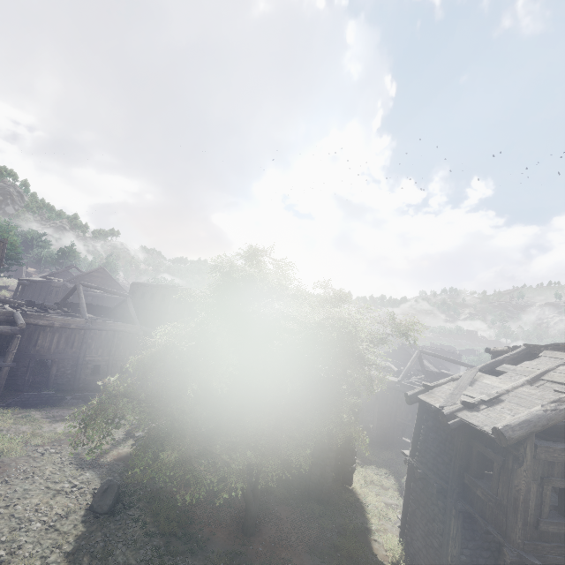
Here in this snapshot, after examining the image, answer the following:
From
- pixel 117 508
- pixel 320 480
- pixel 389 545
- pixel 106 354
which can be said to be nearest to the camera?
pixel 117 508

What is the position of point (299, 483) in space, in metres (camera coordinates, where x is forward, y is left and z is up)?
(15.97, -0.97, -11.35)

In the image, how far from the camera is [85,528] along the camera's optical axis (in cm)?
987

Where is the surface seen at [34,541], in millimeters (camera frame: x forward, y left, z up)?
(8945, 7841, -8205)

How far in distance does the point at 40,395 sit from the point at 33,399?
0.38m

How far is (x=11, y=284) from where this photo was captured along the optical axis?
55844 millimetres

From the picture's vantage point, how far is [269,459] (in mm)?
9188

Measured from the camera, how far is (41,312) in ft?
76.6

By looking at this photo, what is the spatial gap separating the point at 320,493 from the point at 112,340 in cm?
2152

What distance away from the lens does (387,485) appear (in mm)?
18406

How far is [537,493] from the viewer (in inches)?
322

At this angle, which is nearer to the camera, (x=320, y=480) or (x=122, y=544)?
(x=122, y=544)

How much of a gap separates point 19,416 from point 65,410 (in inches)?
97.8

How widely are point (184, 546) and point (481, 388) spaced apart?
41.8 feet

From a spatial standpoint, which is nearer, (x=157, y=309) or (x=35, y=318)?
(x=35, y=318)

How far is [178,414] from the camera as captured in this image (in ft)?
29.3

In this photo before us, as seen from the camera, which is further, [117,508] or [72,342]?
[72,342]

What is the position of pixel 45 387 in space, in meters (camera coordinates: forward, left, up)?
(22.41, 18.80, -8.30)

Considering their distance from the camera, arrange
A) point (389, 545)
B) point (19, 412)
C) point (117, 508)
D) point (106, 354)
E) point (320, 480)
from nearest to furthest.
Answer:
point (117, 508)
point (389, 545)
point (320, 480)
point (19, 412)
point (106, 354)

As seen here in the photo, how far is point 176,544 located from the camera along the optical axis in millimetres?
10102

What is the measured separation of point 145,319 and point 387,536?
29.4 meters

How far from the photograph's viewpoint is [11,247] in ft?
153

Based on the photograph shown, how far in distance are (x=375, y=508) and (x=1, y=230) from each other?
73.3 metres
